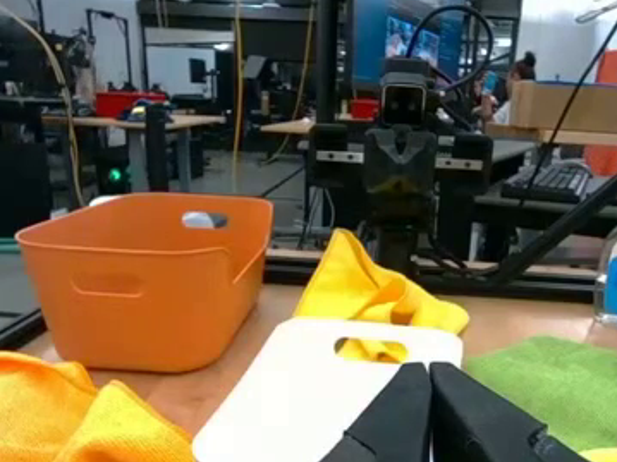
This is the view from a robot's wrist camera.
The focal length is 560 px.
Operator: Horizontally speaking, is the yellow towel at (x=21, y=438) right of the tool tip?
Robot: no
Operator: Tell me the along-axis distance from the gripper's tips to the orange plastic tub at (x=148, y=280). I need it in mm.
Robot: Estimated 336 mm.
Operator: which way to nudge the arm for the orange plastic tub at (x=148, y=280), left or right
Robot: From what I can see, left.
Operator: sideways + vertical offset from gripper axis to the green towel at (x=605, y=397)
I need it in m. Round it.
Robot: The sideways and vertical offset from the gripper's axis to the green towel at (x=605, y=397) is 0.18 m to the right and 0.18 m down.
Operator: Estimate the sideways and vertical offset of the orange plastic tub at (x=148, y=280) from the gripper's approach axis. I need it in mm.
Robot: Go 197 mm to the left and 84 mm down.
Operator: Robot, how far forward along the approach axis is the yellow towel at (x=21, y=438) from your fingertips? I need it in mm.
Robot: Roughly 208 mm ahead of the tips.
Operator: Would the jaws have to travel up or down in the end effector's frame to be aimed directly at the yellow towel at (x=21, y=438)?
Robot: In the end effector's frame, the vertical direction toward the yellow towel at (x=21, y=438) is down.
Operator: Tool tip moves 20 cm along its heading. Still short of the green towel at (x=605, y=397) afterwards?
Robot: yes
